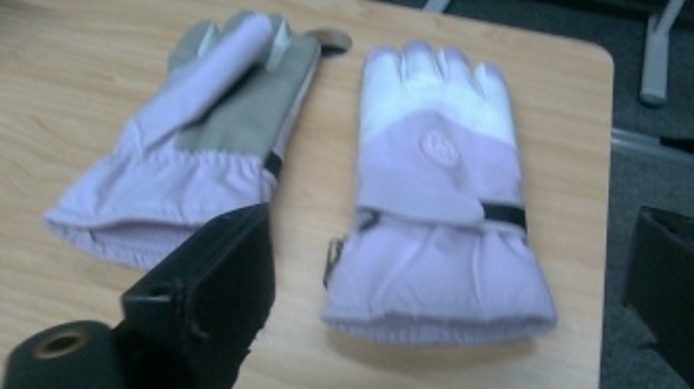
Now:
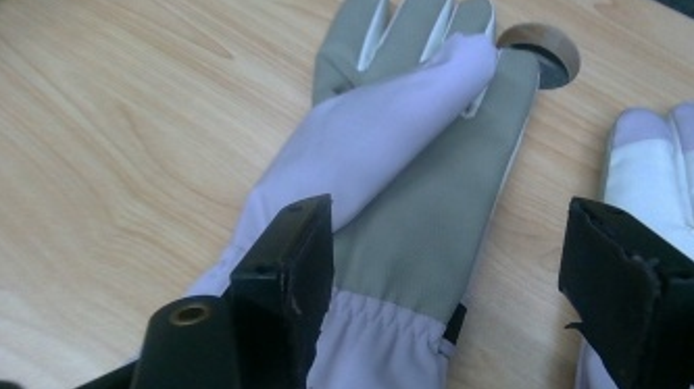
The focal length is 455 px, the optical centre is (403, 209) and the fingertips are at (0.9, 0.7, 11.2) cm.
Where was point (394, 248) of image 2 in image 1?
[225, 128]
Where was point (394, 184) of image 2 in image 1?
[223, 102]
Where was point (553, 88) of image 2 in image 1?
[336, 57]
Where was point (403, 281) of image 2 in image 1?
[231, 141]
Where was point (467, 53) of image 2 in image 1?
[252, 22]
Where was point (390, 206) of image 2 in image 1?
[221, 113]
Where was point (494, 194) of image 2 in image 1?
[292, 100]
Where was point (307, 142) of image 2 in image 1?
[164, 89]
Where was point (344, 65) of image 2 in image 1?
[187, 58]
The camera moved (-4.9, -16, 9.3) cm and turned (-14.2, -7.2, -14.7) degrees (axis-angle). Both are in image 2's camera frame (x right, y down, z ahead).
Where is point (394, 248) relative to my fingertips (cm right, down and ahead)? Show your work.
Same point in image 1: (225, 128)
Lens distortion: small
With the camera's turn undone = (225, 128) rotated by (14.2, 7.2, 14.7) degrees = (317, -29)
Shift in y = -29 − 248 = -277 px
Pixels from centre = -29 − 209 = -238 px
Depth = (focal length × move down − pixels from centre × move ahead) / shift = (455 × (-16) − (-238) × 9.3) / (-277) = (-7280 − (-2213.4)) / (-277) = -5066.6 / (-277) = 18.3 cm
Right of the camera = (x − centre x) × depth / focal length = (394 − 403) × 18.3 / 455 = -0.4 cm
Down from the camera = (y − centre y) × depth / focal length = (248 − 209) × 18.3 / 455 = 1.6 cm
Offset = (right, down, depth) − fingertips = (-0.4, 1.6, 18.3) − (0.9, 0.7, 11.2) = (-1.3, 0.9, 7.1) cm
Is that point where the fingertips would close? no
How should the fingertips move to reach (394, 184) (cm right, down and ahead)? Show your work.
Same point in image 1: (223, 102)
Lens distortion: small
With the camera's turn undone = (223, 102) rotated by (14.2, 7.2, 14.7) degrees = (320, -59)
Shift in y = -59 − 184 = -243 px
Pixels from centre = -59 − 209 = -268 px
Depth = (focal length × move down − pixels from centre × move ahead) / shift = (455 × (-16) − (-268) × 9.3) / (-243) = (-7280 − (-2492.4)) / (-243) = -4787.6 / (-243) = 19.7 cm
Right of the camera = (x − centre x) × depth / focal length = (394 − 403) × 19.7 / 455 = -0.4 cm
Down from the camera = (y − centre y) × depth / focal length = (184 − 209) × 19.7 / 455 = -1.1 cm
Offset = (right, down, depth) − fingertips = (-0.4, -1.1, 19.7) − (0.9, 0.7, 11.2) = (-1.3, -1.8, 8.5) cm
Is that point where the fingertips would close? no
